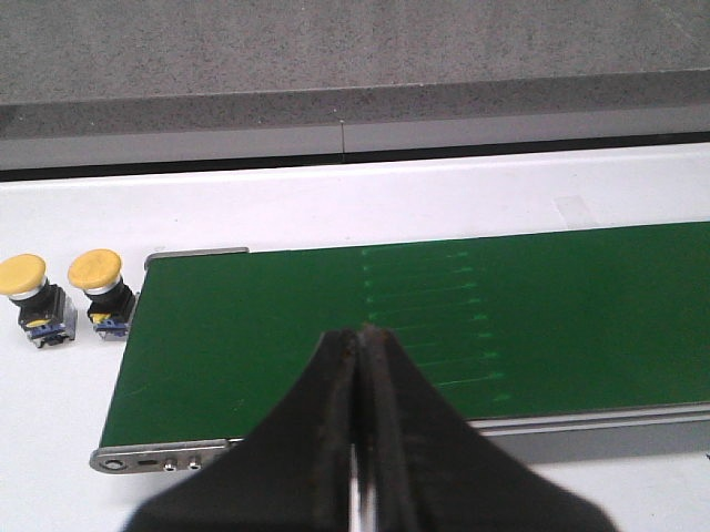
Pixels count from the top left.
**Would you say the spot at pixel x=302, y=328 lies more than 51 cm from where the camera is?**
nope

